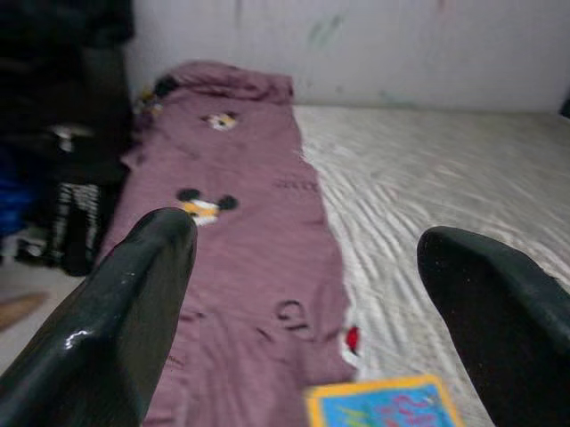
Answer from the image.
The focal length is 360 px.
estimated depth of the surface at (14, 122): 91.8 centimeters
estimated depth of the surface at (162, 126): 100.8 centimeters
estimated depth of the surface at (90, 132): 97.8 centimeters
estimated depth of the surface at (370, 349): 49.6 centimeters
